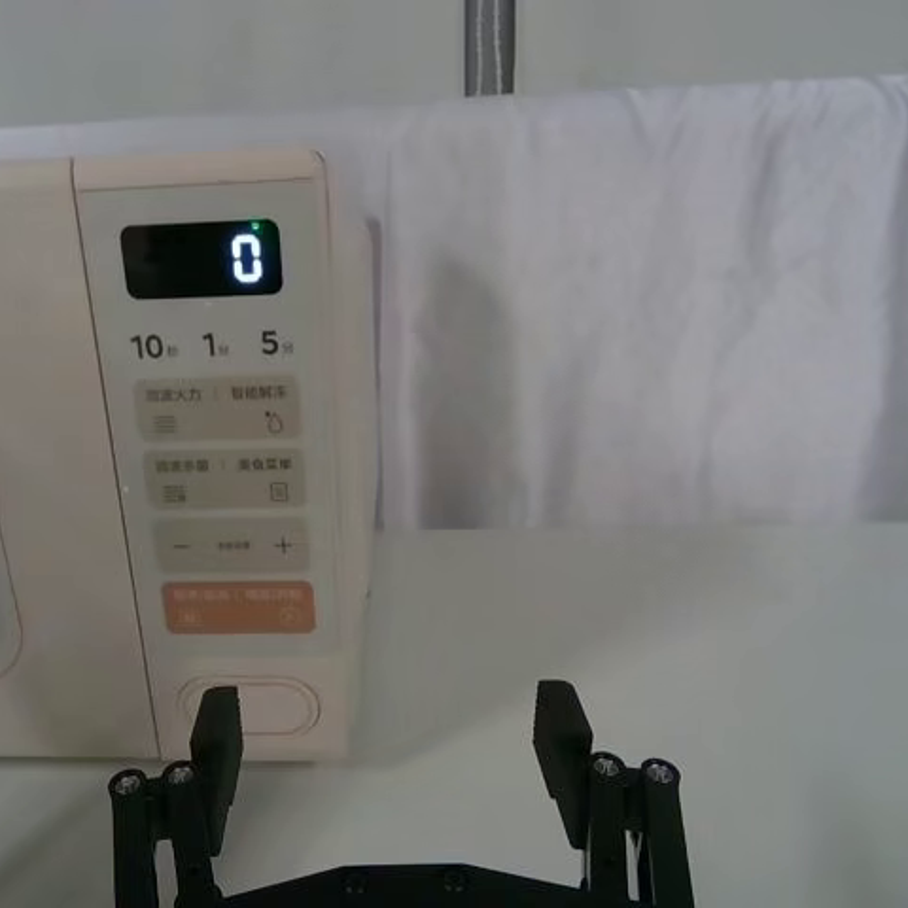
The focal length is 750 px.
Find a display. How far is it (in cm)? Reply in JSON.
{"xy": [222, 256], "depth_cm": 24.4}
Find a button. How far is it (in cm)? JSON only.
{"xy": [280, 708], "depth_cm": 30.6}
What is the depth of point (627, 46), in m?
0.684
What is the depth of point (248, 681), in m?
0.301
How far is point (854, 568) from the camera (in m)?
0.478
